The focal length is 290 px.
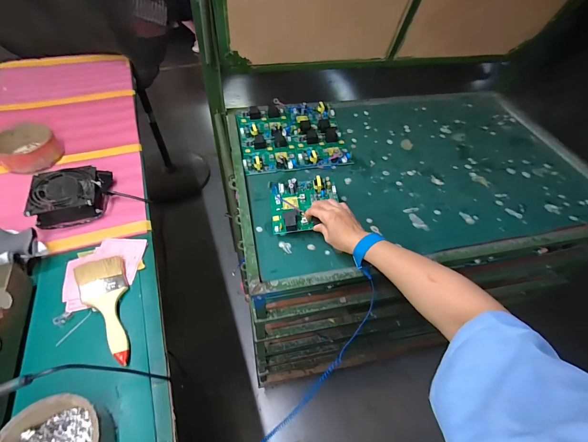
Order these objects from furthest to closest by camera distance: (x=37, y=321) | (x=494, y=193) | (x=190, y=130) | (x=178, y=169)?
(x=190, y=130) > (x=178, y=169) > (x=494, y=193) > (x=37, y=321)

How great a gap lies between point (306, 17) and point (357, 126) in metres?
0.292

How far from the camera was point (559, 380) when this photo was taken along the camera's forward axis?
0.200 m

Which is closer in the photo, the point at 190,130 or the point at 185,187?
the point at 185,187

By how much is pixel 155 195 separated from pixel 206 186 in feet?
0.903

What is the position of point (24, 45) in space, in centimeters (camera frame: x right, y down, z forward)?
(-92.3, -59.9, 100.5)

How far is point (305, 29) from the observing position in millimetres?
747

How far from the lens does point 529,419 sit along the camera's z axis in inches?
6.81

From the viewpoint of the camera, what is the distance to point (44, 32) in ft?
3.148

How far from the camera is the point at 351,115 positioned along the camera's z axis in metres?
0.801

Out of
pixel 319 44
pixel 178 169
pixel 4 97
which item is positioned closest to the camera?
pixel 319 44

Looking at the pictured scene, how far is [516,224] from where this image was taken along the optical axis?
1.957ft

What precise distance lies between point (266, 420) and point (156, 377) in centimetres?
75.0

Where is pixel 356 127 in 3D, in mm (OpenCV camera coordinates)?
(166, -247, 780)

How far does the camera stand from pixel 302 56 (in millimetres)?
784

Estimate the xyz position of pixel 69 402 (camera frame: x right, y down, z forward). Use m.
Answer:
(-0.290, 0.234, 0.381)

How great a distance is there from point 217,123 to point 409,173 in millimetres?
487

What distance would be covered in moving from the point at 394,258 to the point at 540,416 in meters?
0.240

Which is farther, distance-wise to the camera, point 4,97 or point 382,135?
point 4,97

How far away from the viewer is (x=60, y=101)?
33.69 inches

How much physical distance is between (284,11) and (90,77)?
67.6 cm

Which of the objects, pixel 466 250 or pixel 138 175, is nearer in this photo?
pixel 466 250

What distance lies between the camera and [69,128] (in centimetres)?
89.8
